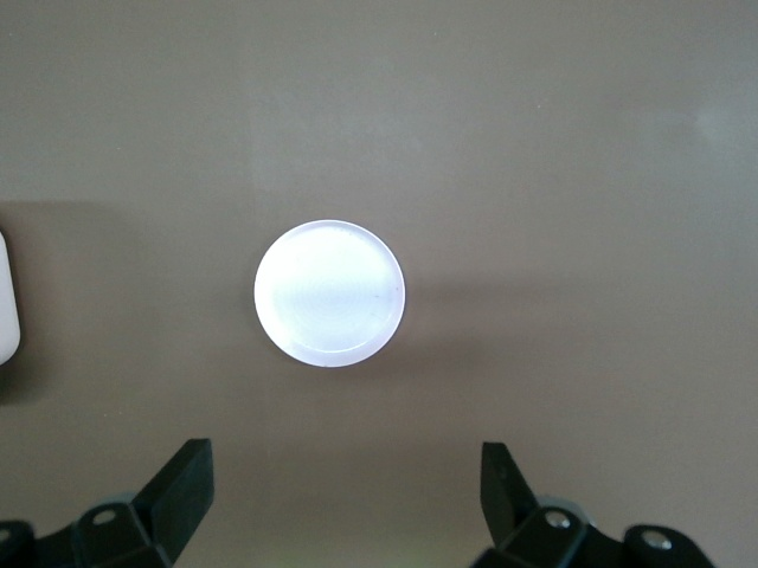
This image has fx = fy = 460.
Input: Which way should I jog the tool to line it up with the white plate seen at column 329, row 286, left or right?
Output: left
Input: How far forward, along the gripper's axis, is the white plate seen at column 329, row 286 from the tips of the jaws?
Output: about 419mm
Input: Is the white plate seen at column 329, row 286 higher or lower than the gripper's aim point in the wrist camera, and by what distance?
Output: up: 10mm
